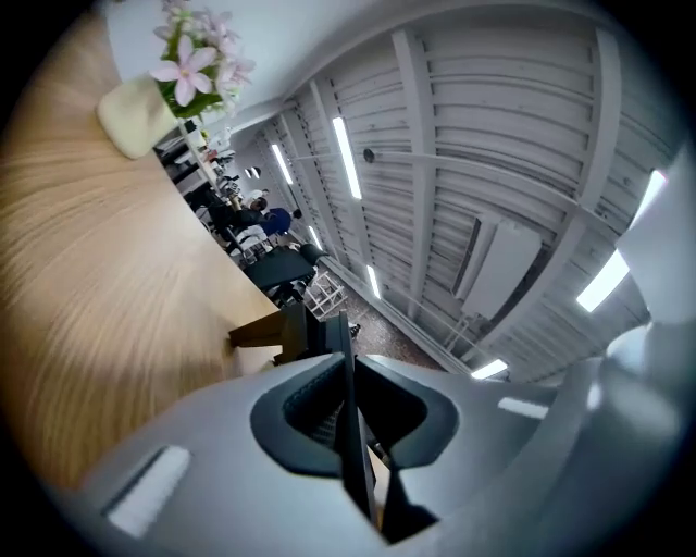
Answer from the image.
> How much distance separates the camera from point (365, 285) (m)?
Approx. 5.0 m
> How far does point (468, 238) lie from the point of view of this shot (m)?
Approx. 2.0 m
> what is distance between point (473, 291) and point (392, 127)
Use m.
Approx. 2.6 m
> Checking: how far is point (365, 285) from point (468, 238) (m)?
Approx. 3.3 m
> Checking: how far is point (258, 206) from my camera right now (m)?
Approx. 2.2 m
> So how far away from us is point (473, 291) in this picture (m)?
Approx. 2.0 m
